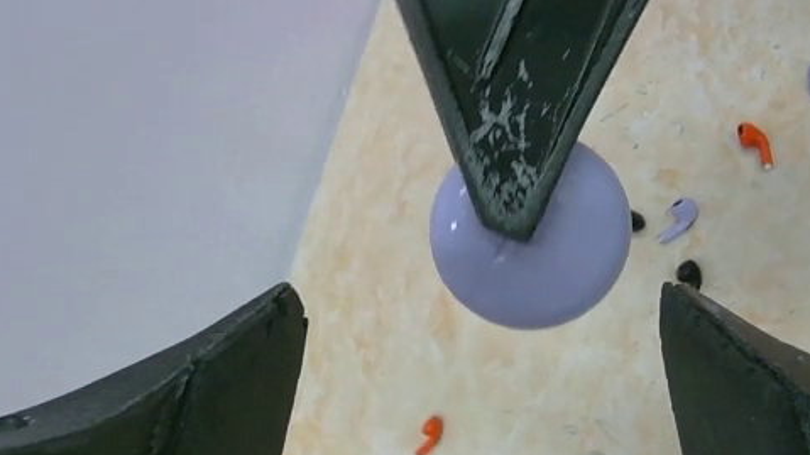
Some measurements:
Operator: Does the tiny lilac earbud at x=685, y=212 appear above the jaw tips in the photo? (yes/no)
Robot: Yes.
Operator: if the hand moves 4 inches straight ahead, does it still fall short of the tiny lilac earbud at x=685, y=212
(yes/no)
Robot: Yes
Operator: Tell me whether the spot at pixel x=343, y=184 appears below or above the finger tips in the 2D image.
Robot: In the 2D image, the spot at pixel x=343, y=184 is above the finger tips.
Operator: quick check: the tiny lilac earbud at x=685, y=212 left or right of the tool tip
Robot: Pretty sure it's right.
